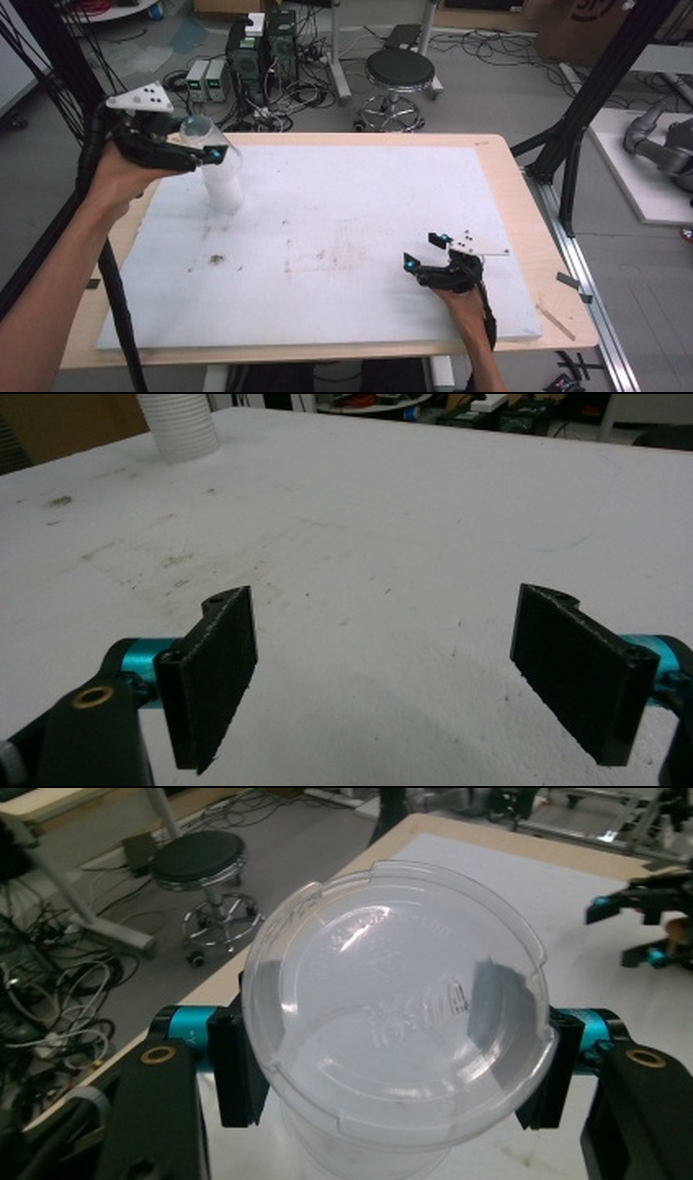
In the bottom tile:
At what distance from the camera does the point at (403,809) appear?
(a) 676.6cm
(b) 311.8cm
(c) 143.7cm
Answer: c
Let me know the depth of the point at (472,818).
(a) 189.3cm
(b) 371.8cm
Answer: a
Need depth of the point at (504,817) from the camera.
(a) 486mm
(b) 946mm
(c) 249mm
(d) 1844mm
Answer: d
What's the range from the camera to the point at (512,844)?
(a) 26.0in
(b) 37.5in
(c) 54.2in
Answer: a
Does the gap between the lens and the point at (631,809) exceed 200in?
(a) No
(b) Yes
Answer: a
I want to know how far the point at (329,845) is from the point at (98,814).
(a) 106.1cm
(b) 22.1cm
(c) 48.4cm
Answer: a
